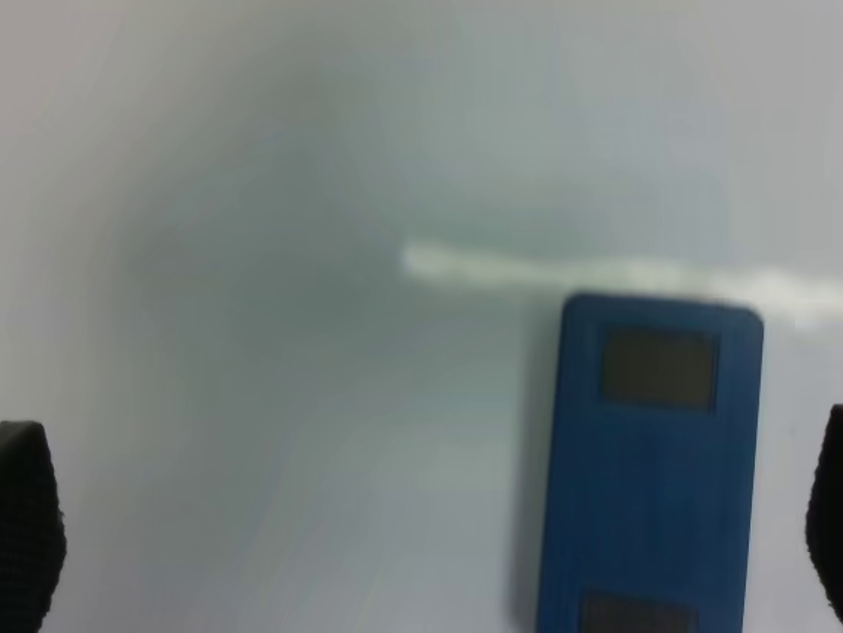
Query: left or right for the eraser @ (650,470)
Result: right
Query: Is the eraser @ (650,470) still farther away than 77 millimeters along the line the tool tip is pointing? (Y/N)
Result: Y
